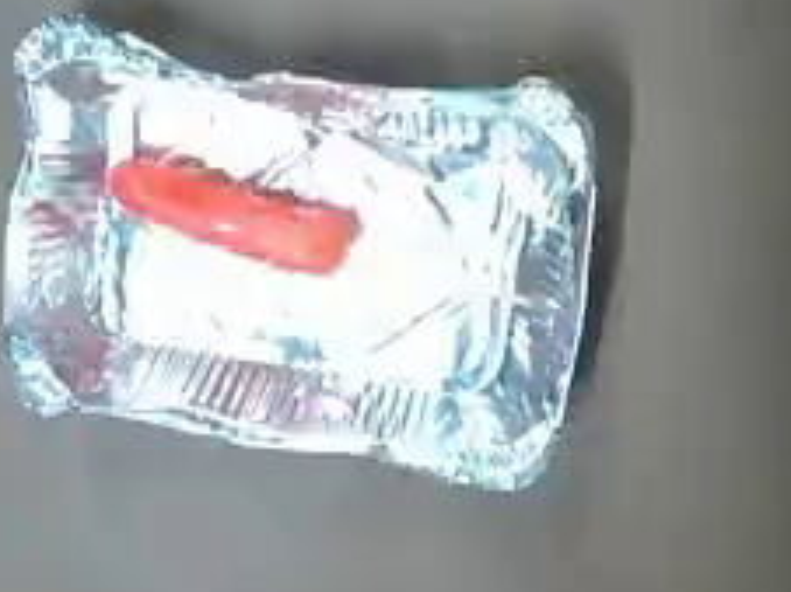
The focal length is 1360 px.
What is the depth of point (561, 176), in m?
0.507
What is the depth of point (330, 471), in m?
0.586
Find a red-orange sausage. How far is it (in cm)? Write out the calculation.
Location: (288, 232)
Edges: (109, 174), (346, 249)
Apparent size = √((346 - 109)² + (249 - 174)²) = 249 px
Physical size ≈ 10.0 cm
Distance = focal length × physical size / apparent size = 1360 × 10.0 / 249 = 54.6 cm
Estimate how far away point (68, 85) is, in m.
0.522
